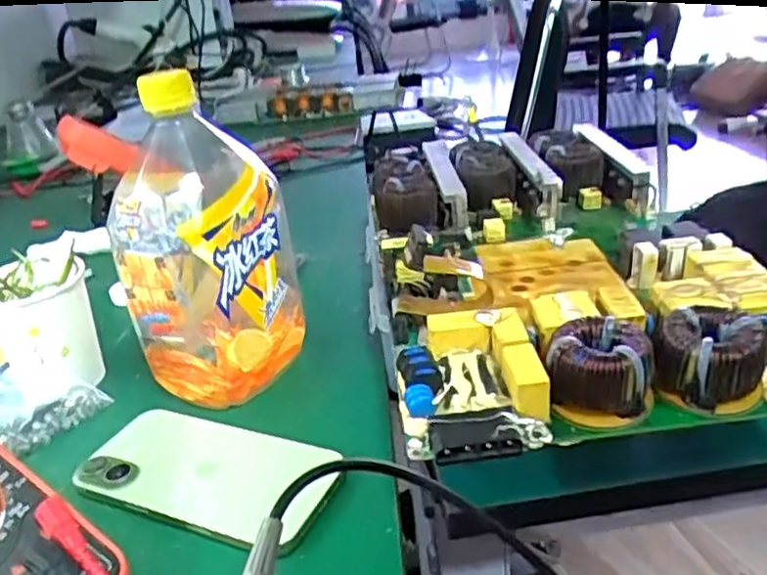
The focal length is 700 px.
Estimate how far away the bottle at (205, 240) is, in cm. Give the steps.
Edge pixels: (162, 71), (234, 406)
Real size across the view ~ 21.1 cm
Apparent size = sqrt((234 - 162)**2 + (406 - 71)**2) = 343 px
Distance from the camera = focal length * real size / apparent size = 700 * 21.1 / 343 = 43.1 cm
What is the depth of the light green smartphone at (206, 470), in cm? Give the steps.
Edge pixels: (95, 451), (320, 506)
Real size across the view ~ 12.7 cm
Apparent size = sqrt((320 - 95)**2 + (506 - 451)**2) = 232 px
Distance from the camera = focal length * real size / apparent size = 700 * 12.7 / 232 = 38.3 cm
